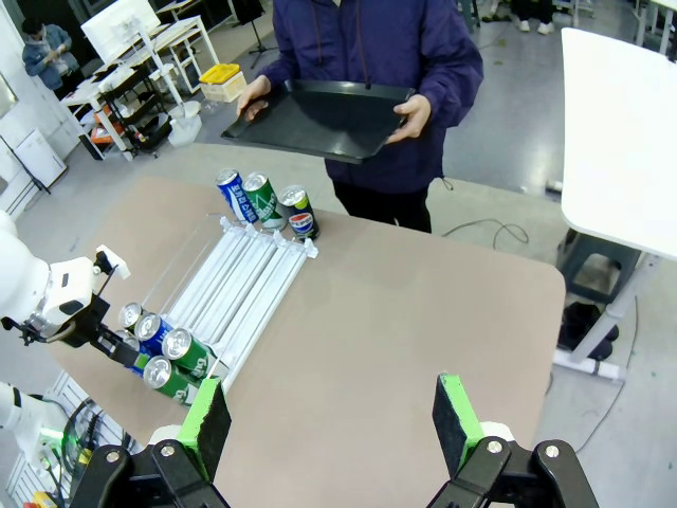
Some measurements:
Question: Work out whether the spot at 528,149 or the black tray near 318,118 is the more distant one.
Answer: I'd go with the spot at 528,149.

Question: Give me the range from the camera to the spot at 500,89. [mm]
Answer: The camera is 2416 mm from the spot at 500,89.

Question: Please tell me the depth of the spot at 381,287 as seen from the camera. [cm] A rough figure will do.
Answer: I'd say 68 cm.

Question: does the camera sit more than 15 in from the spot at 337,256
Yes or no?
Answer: yes

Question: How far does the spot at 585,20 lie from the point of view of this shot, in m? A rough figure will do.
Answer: The camera is 2.89 m from the spot at 585,20.

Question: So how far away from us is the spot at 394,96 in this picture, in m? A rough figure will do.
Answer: I'd say 0.68 m.

